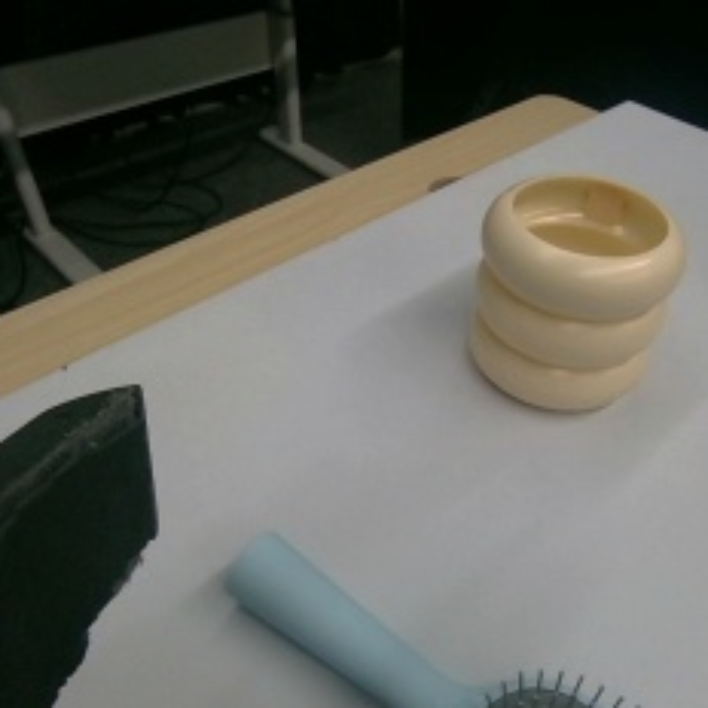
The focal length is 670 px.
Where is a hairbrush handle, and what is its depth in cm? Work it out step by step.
Location: (279, 584)
Endpoints: (331, 668), (371, 617)
Span in pixels = √((371 − 331)² + (668 − 617)²) = 65 px
Physical span ≈ 2.3 cm
Distance from the camera = focal length × physical span ÷ span in pixels = 670 × 2.3 ÷ 65 = 23.7 cm
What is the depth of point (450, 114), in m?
1.668
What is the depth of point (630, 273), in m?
0.304
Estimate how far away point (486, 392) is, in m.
0.376
